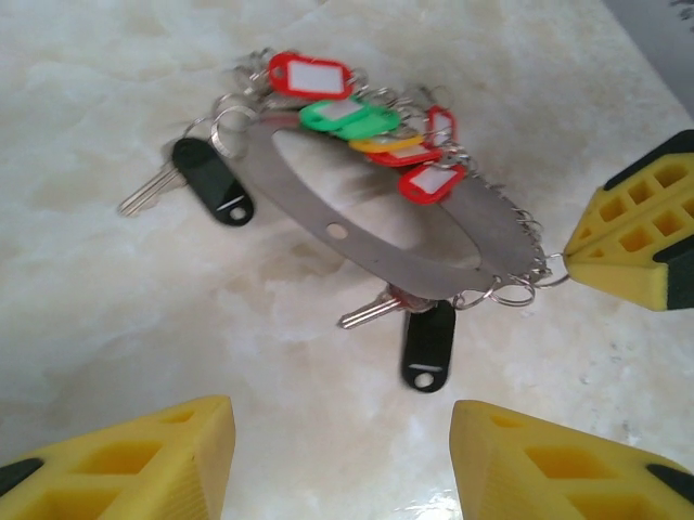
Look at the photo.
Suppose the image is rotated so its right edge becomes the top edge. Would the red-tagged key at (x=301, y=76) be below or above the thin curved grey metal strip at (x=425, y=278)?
Below
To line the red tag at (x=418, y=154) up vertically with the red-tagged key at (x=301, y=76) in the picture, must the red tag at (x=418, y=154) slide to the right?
No
